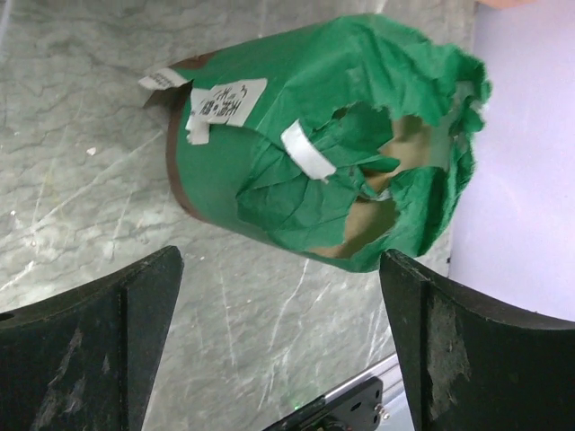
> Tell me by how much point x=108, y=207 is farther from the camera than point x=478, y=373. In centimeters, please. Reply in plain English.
The depth gap between point x=478, y=373 and the farther point x=108, y=207 is 12.5 cm.
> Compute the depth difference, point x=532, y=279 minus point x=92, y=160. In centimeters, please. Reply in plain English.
The distance from the camera to point x=532, y=279 exceeds that to point x=92, y=160 by 24.1 cm.
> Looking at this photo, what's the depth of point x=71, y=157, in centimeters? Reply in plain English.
Point x=71, y=157 is at a depth of 18.5 cm.
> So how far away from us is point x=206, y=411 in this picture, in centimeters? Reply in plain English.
In this image, the depth of point x=206, y=411 is roughly 27.0 cm.
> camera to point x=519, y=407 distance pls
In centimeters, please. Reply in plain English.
In this image, the depth of point x=519, y=407 is roughly 6.7 cm.
